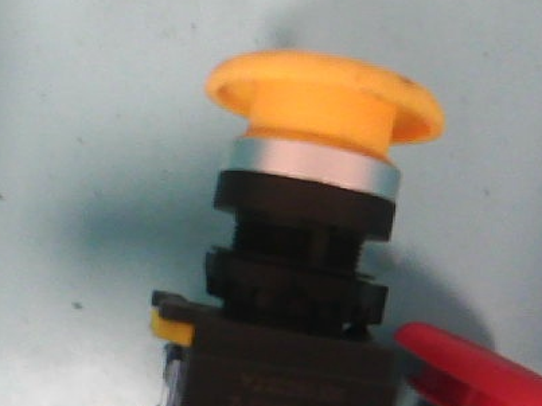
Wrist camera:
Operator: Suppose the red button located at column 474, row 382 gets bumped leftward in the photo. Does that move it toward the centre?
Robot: yes
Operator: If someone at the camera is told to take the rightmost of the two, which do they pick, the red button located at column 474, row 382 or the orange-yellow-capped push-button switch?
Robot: the red button
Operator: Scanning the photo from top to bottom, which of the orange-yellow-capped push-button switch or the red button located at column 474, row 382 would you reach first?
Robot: the orange-yellow-capped push-button switch
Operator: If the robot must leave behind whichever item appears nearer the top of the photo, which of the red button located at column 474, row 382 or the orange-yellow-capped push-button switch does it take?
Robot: the red button
